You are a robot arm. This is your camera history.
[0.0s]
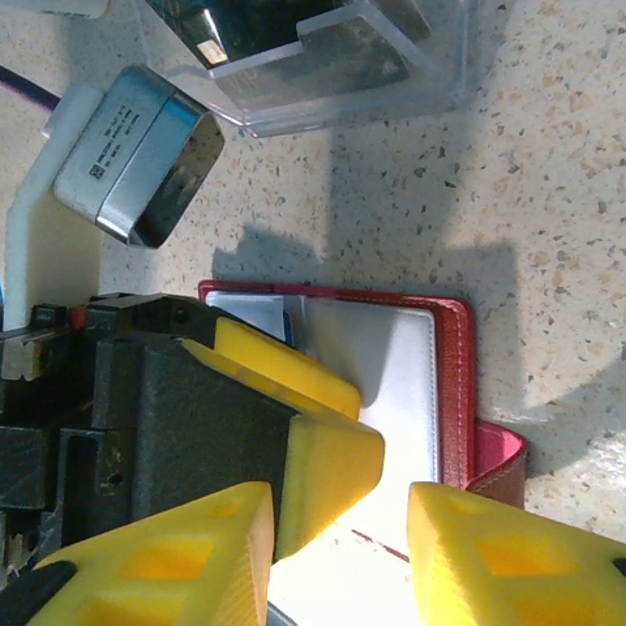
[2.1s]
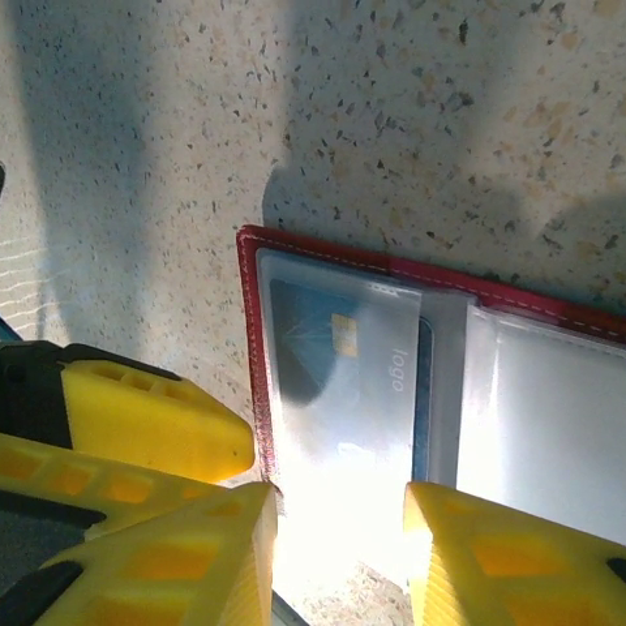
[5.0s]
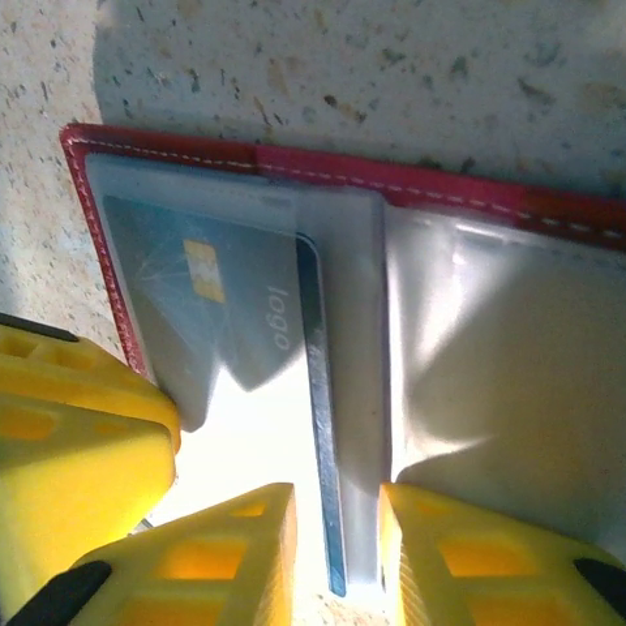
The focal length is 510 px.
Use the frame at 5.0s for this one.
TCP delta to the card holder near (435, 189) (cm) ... right: 1, up: 6, back: 1
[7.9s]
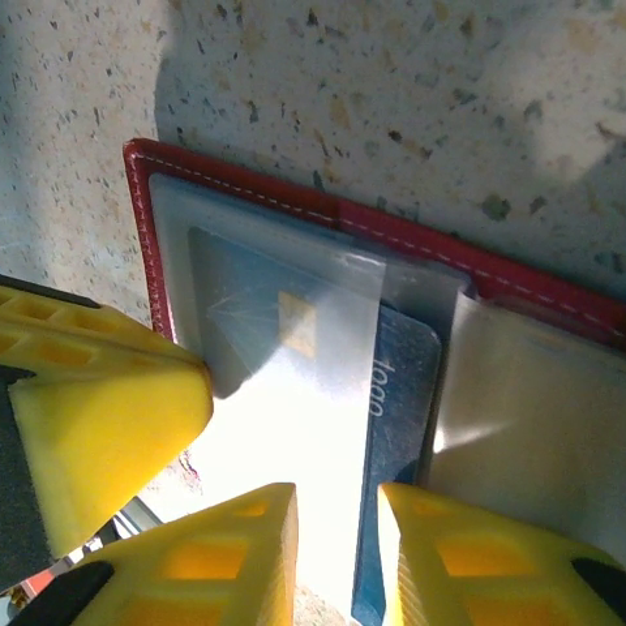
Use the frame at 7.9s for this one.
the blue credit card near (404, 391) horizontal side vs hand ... right
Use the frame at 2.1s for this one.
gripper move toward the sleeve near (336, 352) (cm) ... left: 0, up: 0, forward: 5
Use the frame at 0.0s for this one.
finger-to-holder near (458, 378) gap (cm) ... 8
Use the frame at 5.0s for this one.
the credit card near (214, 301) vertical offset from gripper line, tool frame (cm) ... up: 3
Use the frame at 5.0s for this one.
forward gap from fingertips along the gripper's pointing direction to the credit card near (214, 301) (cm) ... 2
